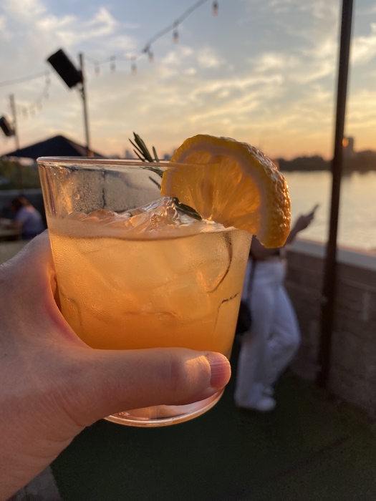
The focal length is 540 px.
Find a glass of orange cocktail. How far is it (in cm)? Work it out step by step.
Pixel: (141, 267)
Endpoints: (66, 157), (220, 394)
Span in pixels = √((220 - 66)² + (394 - 157)²) = 283 px
Real span ≈ 10.8 cm
Depth = focal length · real span / span in pixels = 540 · 10.8 / 283 = 20.6 cm
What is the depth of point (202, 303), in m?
0.212
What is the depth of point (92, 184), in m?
0.206
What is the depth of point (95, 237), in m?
0.201
